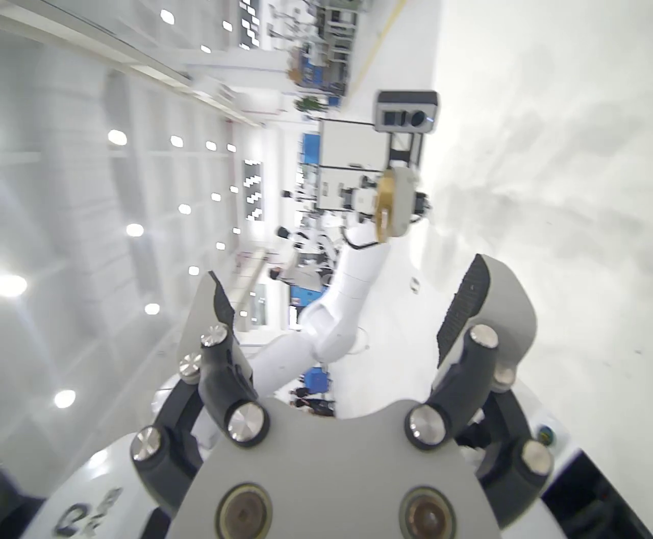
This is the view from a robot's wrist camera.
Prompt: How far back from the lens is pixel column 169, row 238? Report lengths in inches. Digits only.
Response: 158.1

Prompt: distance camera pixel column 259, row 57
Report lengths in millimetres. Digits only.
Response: 4398

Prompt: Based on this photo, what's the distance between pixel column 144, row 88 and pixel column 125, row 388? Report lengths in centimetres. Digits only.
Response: 432.5

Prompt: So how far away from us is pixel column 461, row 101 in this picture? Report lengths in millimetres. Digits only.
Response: 406

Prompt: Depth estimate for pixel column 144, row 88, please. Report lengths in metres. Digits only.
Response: 3.350

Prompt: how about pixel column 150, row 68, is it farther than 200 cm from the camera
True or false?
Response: True

